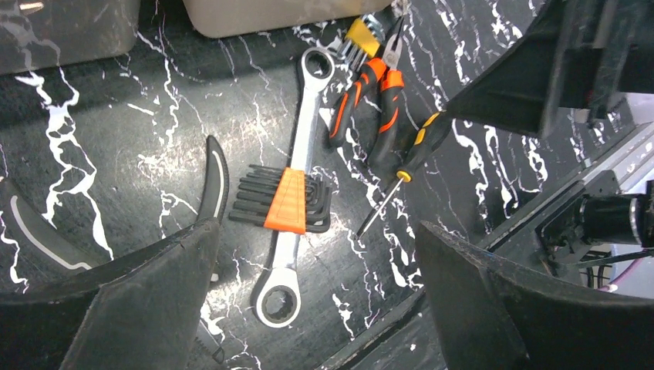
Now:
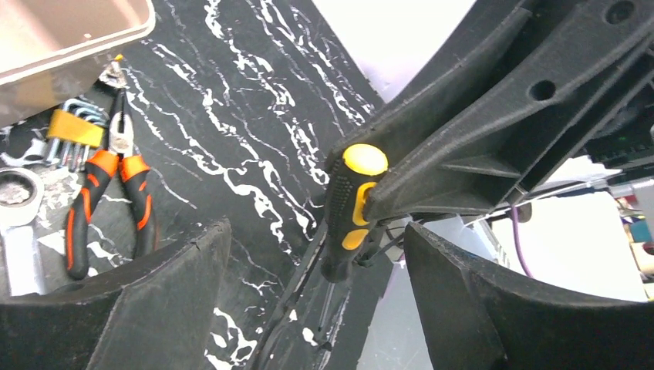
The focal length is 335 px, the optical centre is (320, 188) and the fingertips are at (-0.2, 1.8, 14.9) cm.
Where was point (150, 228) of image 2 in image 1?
[391, 132]
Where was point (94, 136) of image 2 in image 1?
[373, 47]
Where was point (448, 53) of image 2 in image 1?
out of view
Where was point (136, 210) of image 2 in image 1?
[384, 115]
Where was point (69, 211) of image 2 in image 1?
[343, 96]
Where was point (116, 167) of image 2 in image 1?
[381, 76]
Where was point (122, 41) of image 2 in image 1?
out of view
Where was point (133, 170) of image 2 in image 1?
[393, 82]
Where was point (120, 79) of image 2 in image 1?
[404, 8]
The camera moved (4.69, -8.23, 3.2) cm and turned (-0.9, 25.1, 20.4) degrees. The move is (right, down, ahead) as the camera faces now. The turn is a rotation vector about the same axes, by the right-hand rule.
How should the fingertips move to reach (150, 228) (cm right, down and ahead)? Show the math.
Match in image 1: (391, 132)
Lens distortion: small
With the camera's turn undone = (391, 132) rotated by (0.9, -25.1, -20.4) degrees = (219, 130)
Shift in y = 130 - 228 = -98 px
Pixels from centre = 130 - 188 = -58 px
Depth = (focal length · move down - pixels from centre · move ahead) / shift = (335 · (-8.23) - (-58) · 3.2) / (-98) = (-2757.05 - (-185.6)) / (-98) = -2571.45 / (-98) = 26.2 cm
Right of the camera ≈ -13.5 cm
Down from the camera ≈ 3.2 cm
From the fingertips = (right, down, depth) - fingertips = (-13.5, 3.2, 26.2) - (-0.2, 1.8, 14.9) = (-13.3, 1.4, 11.3) cm
Between the fingers? no
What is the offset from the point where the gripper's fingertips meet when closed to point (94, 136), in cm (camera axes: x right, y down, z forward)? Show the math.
Match in image 1: (373, 47)
Lens distortion: small
With the camera's turn undone = (373, 47) rotated by (0.9, -25.1, -20.4) degrees = (168, 49)
Shift in y = 49 - 136 = -87 px
Pixels from centre = 49 - 188 = -139 px
Depth = (focal length · move down - pixels from centre · move ahead) / shift = (335 · (-8.23) - (-139) · 3.2) / (-87) = (-2757.05 - (-444.8)) / (-87) = -2312.25 / (-87) = 26.6 cm
Right of the camera ≈ -18.2 cm
Down from the camera ≈ -4.2 cm
From the fingertips = (right, down, depth) - fingertips = (-18.2, -4.2, 26.6) - (-0.2, 1.8, 14.9) = (-18.0, -6.0, 11.7) cm
Between the fingers? no
